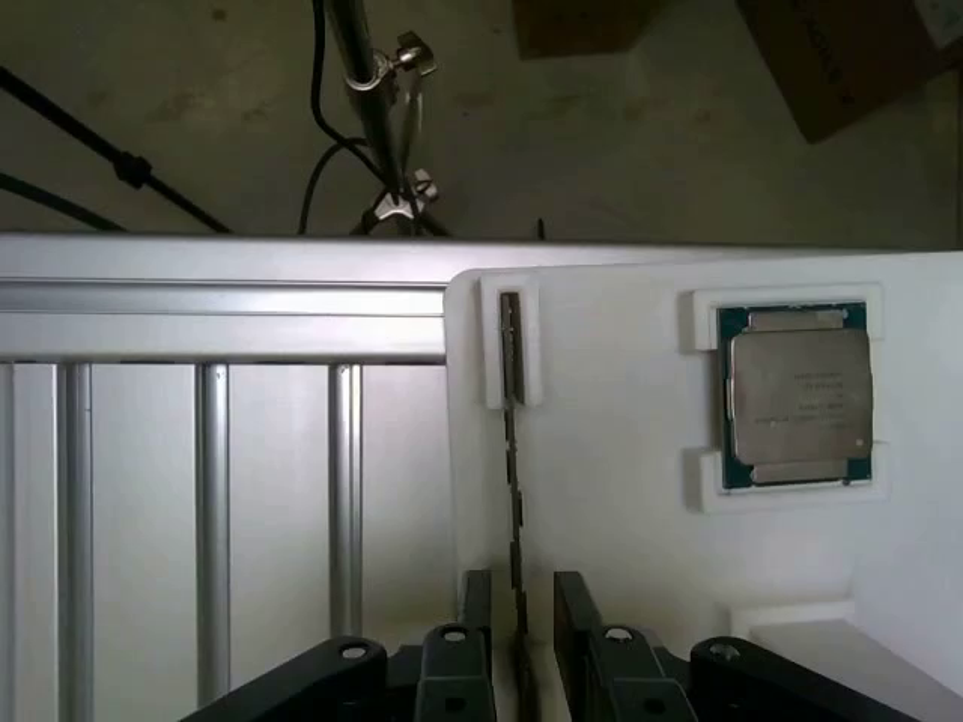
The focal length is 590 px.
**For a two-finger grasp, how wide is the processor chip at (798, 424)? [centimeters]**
Best guess: 4.4cm.

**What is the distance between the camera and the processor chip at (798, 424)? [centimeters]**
Depth: 16.9cm.

